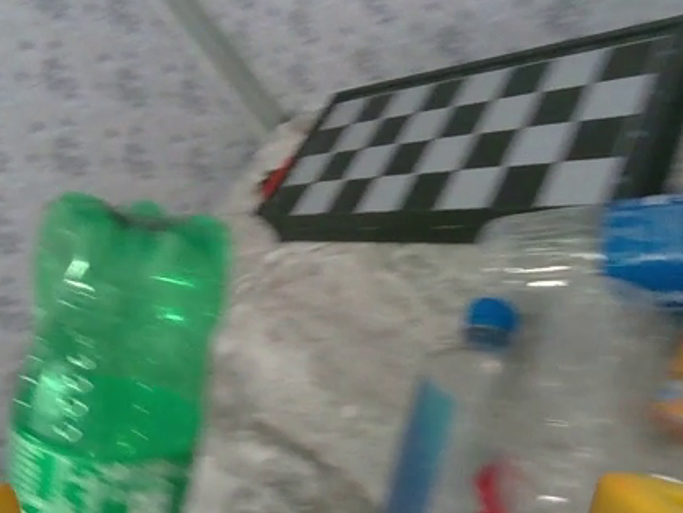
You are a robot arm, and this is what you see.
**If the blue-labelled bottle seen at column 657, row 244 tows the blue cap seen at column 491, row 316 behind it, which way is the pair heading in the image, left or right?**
Right.

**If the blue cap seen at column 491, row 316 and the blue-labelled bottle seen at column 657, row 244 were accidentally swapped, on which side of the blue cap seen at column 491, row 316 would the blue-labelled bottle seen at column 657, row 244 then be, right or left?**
Left.

